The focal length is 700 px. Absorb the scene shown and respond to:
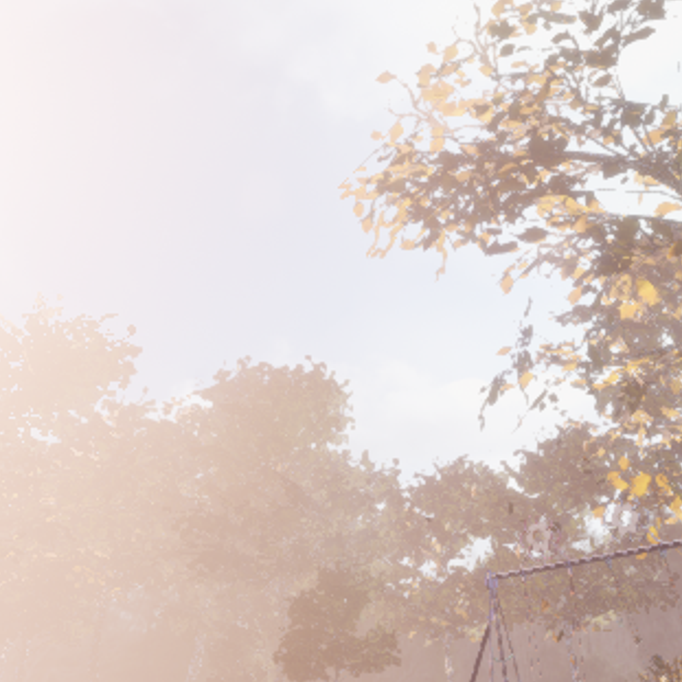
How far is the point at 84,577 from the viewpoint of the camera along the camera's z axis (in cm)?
7744

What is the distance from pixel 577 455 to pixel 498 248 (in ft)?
91.1

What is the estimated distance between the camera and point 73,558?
255ft

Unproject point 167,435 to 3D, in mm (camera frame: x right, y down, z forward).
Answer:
(-18805, 9615, 82272)

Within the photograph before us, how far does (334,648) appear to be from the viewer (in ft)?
136

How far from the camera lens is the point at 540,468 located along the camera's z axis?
5756 centimetres

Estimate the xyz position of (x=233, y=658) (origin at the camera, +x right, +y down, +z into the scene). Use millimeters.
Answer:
(-8372, 25130, 63273)

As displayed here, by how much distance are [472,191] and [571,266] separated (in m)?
5.56

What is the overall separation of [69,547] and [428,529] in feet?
104

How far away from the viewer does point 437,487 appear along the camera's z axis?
67.7 metres

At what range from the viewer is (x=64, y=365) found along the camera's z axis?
67.5 m

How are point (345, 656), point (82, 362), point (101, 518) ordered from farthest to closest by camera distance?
point (82, 362), point (101, 518), point (345, 656)

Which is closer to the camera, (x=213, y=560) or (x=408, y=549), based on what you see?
(x=213, y=560)

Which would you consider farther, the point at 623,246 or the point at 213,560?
the point at 213,560

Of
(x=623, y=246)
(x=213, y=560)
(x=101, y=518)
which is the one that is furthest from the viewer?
(x=101, y=518)

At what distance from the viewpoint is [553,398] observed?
100.0 feet

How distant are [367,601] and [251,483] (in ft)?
76.2

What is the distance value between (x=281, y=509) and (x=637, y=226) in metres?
36.9

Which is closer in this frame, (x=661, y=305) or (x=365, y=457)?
(x=661, y=305)

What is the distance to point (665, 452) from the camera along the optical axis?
45.2 m

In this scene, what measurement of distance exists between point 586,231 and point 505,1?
9.22m

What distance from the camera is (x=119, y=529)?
68.3m

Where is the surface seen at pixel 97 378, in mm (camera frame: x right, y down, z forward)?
(-23814, 2980, 73176)
